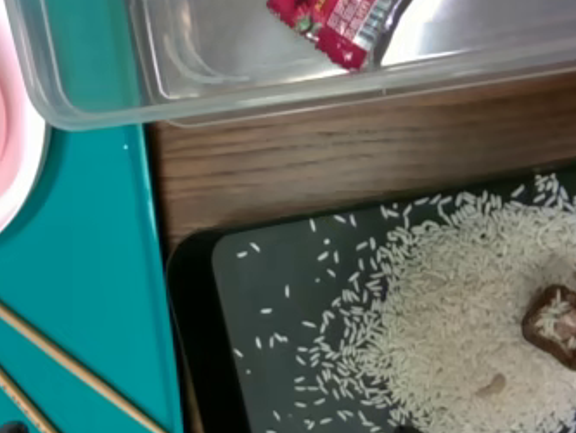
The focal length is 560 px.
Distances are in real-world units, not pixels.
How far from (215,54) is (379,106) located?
87mm

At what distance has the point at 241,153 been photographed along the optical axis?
0.986 feet

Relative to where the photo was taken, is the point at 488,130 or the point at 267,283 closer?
the point at 488,130

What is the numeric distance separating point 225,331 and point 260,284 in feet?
0.114

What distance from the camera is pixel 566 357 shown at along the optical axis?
26.0 centimetres

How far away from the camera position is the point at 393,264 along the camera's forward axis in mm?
291

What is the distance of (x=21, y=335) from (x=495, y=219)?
0.283m

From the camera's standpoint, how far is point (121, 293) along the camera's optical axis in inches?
12.66

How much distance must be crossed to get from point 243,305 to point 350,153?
99 mm

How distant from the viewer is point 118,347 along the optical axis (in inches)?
12.87

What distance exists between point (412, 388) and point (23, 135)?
0.836 ft

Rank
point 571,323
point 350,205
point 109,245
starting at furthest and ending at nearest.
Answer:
point 109,245
point 350,205
point 571,323

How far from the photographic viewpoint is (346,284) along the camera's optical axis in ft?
0.972

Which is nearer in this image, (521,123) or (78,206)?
(521,123)

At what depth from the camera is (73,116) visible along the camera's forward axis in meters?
0.203

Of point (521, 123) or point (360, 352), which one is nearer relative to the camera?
point (521, 123)

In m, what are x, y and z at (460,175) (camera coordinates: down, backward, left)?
(-0.019, -0.283, -0.081)

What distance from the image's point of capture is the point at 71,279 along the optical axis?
32.6 centimetres

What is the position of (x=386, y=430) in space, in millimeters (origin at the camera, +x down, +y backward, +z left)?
(114, -303, -52)

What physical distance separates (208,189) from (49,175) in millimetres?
99

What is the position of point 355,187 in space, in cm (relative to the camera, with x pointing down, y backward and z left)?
(-1.4, -29.3, -3.3)

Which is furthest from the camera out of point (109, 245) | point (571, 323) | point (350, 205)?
point (109, 245)

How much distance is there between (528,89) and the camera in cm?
27.2
